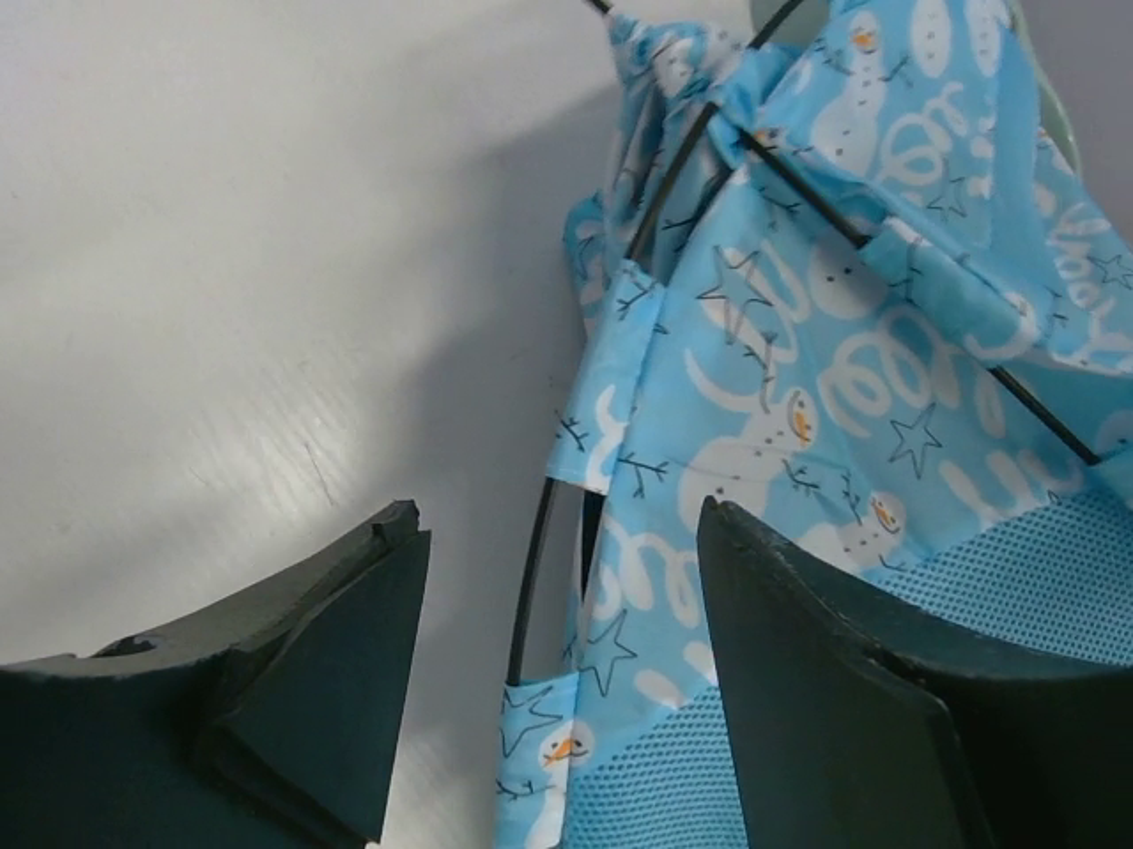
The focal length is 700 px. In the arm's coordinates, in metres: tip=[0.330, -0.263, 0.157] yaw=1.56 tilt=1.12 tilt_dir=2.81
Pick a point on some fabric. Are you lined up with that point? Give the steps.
Fabric: at (797, 375)
Where the gripper would land if it went straight down: (358, 528)
Offset right in the picture ≈ 0.104 m
Offset up in the picture ≈ 0.049 m
Picture right, in the arm's axes = (cos(yaw), sin(yaw)) = (cos(1.56), sin(1.56)) = (0.011, 1.000)
Picture up, in the arm's axes = (-sin(yaw), cos(yaw)) = (-1.000, 0.011)
Move = offset right × picture right + offset up × picture up = 0.104 × (0.011, 1.000) + 0.049 × (-1.000, 0.011) = (-0.048, 0.105) m
Goal = tip + move = (0.330, -0.263) + (-0.048, 0.105) = (0.282, -0.158) m
Length of the move = √((-0.048)² + 0.105²) = 0.115 m
Lined up (within 0.02 m)? 0.115 ≥ 0.02, so no
